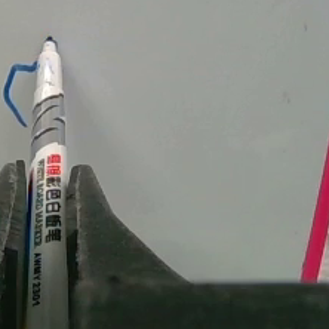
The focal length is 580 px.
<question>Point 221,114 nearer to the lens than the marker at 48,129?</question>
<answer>No.</answer>
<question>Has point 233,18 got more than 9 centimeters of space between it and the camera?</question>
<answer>Yes.</answer>
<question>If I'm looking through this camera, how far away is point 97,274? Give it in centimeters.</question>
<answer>8.4 centimeters or so.</answer>
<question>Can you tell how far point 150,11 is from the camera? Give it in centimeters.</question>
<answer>Maybe 18.9 centimeters.</answer>
